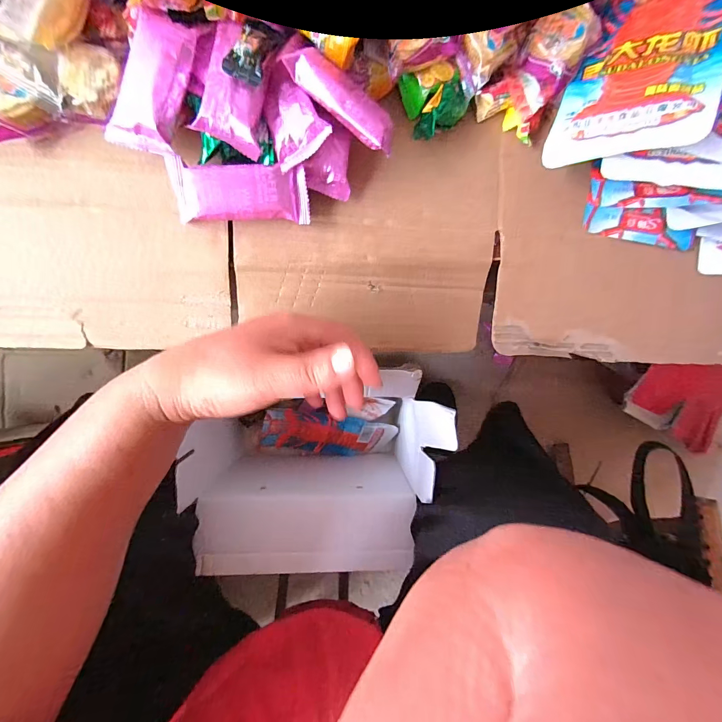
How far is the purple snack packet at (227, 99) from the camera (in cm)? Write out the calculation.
Edge pixels: (256, 30), (226, 144)
Physical size ≈ 8.0 cm
Size in the image = √((256 - 226)² + (144 - 30)²) = 118 px
Focal length ≈ 350 px
Depth = focal length · physical size / size in the image = 350 · 8.0 / 118 = 23.7 cm
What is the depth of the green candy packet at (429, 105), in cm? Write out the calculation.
Edge pixels: (425, 68), (446, 129)
Physical size ≈ 5.2 cm
Size in the image = √((446 - 425)² + (129 - 68)²) = 65 px
Depth = focal length · physical size / size in the image = 350 · 5.2 / 65 = 28.0 cm
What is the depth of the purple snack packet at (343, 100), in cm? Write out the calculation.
Edge pixels: (285, 51), (390, 144)
Physical size ≈ 9.8 cm
Size in the image = √((390 - 285)² + (144 - 51)²) = 140 px
Depth = focal length · physical size / size in the image = 350 · 9.8 / 140 = 24.5 cm
